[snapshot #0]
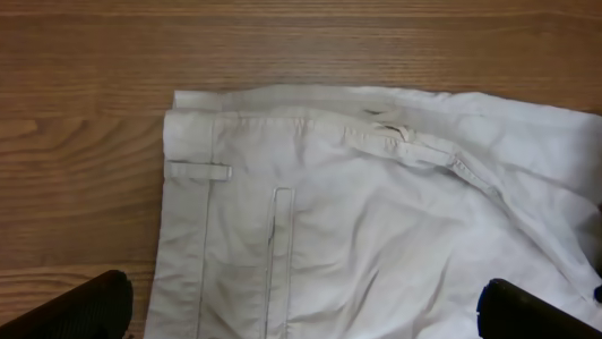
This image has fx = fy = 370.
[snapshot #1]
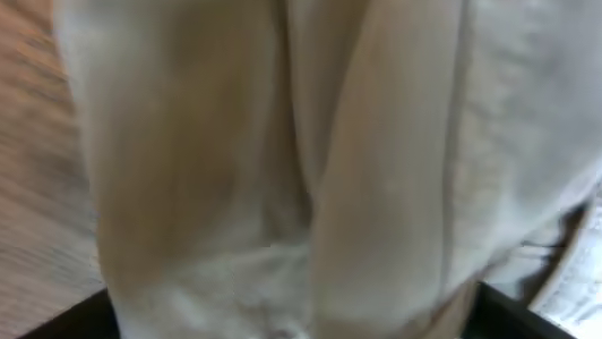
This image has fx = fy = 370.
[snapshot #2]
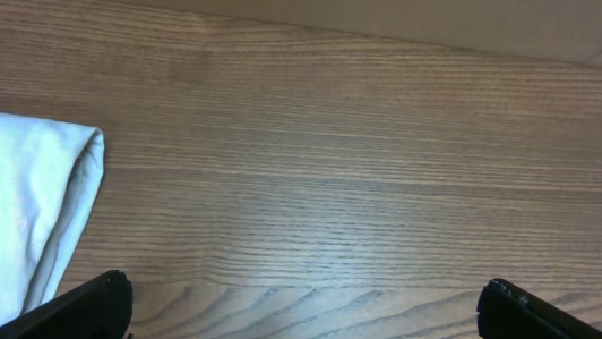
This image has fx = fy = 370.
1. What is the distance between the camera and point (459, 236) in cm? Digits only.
32.5
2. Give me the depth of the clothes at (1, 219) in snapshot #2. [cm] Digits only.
22.4
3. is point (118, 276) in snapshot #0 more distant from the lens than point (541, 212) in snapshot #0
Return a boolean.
False
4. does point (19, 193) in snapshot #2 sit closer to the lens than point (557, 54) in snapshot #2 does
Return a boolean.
True
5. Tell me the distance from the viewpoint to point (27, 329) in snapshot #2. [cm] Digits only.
6.4
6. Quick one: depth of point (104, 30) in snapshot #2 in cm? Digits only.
34.4
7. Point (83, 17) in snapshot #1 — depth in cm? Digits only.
8.0
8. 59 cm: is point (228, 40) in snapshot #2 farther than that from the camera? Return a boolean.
False
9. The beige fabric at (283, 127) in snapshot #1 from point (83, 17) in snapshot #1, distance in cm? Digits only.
5.0
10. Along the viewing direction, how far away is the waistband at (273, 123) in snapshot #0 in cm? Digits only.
33.0
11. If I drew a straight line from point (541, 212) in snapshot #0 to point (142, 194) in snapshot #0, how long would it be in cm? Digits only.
38.3
